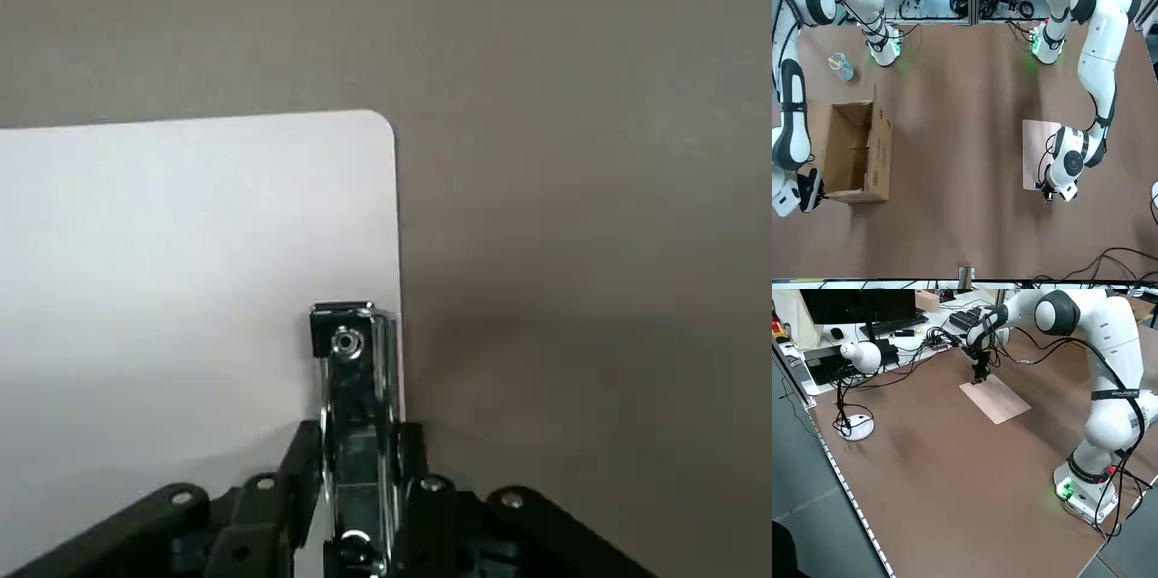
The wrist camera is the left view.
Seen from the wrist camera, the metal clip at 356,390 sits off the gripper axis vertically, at 0.9 inches up.
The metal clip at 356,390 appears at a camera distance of 5.6 inches.
